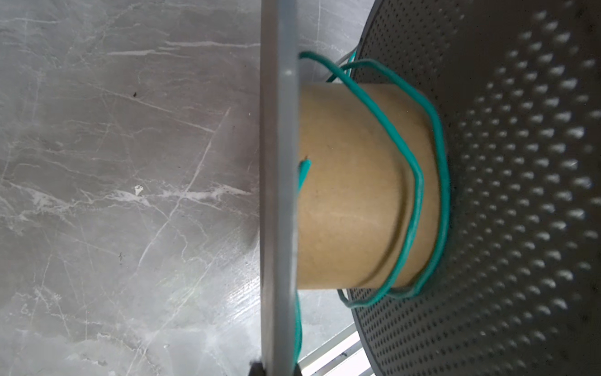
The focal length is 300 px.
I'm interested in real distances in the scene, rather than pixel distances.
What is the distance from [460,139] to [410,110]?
0.76 inches

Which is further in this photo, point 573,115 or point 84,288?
point 84,288

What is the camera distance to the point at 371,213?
0.100 m

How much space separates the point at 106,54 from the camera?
209 mm

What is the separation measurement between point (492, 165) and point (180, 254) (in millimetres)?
219

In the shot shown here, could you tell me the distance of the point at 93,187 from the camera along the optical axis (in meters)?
0.217

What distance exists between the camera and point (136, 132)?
21.9cm

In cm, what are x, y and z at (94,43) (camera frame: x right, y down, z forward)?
(-14.5, -9.4, 20.7)

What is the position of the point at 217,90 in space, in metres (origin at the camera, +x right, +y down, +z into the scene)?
(-0.064, -0.068, 0.228)

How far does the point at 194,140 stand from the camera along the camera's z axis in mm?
229

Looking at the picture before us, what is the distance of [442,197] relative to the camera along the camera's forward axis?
0.338ft

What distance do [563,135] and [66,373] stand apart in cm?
33.4

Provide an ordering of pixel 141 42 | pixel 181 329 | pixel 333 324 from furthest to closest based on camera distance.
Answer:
pixel 333 324
pixel 181 329
pixel 141 42

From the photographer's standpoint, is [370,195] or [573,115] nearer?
[573,115]

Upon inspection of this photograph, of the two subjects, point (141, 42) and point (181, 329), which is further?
point (181, 329)

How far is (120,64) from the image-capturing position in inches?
8.35

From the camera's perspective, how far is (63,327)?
224mm

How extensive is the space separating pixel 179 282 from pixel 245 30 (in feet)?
0.624

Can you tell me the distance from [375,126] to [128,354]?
263 mm

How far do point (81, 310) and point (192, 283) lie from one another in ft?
0.296

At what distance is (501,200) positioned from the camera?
0.279ft

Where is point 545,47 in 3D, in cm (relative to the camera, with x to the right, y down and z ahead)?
(5.6, -3.0, 7.7)

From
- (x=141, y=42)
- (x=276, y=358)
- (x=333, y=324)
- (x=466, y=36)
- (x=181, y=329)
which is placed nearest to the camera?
(x=276, y=358)
